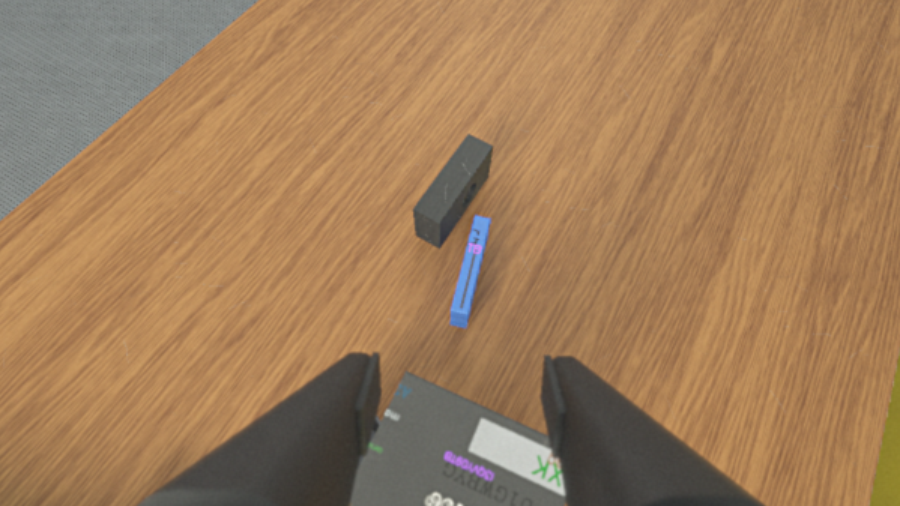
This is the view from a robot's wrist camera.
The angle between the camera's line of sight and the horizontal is 66 deg.
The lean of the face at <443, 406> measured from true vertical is 90 deg.
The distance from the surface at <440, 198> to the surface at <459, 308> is 2.9 inches.
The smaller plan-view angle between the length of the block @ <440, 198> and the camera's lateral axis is 59 deg.
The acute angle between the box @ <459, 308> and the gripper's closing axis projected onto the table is 78 deg.
